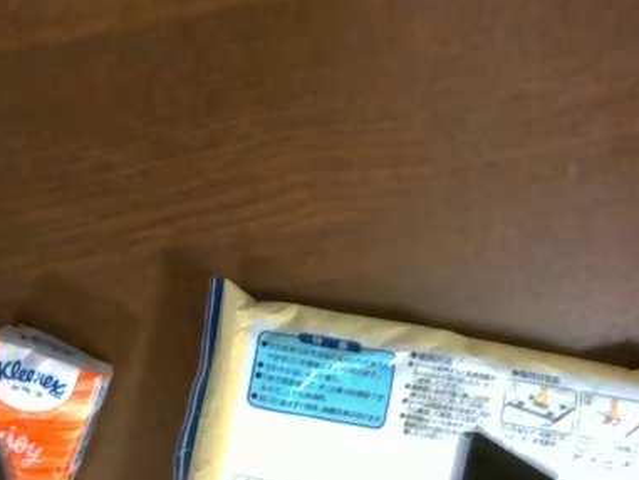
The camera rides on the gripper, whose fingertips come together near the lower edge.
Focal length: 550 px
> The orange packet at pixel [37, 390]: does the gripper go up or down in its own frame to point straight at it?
down
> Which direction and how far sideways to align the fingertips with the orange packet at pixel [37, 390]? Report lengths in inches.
left: 3.3
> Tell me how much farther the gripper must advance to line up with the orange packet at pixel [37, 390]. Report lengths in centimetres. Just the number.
11.2
